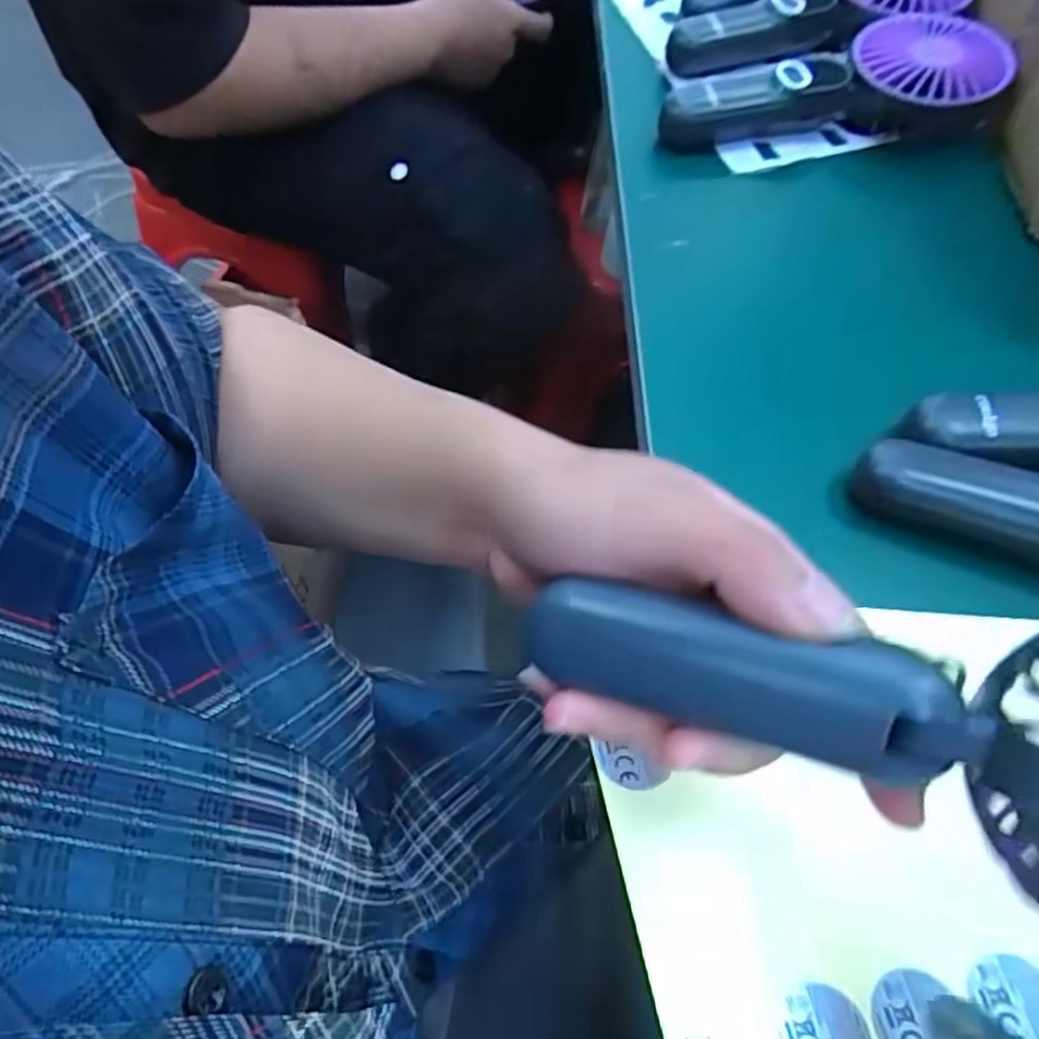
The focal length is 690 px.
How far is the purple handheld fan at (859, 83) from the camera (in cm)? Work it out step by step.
Edges: (668, 92), (1019, 69)
Real span ≈ 21.1 cm
Span in pixels = √((1019 − 668)² + (92 − 69)²) = 352 px
Distance = focal length × real span ÷ span in pixels = 690 × 21.1 ÷ 352 = 41.4 cm
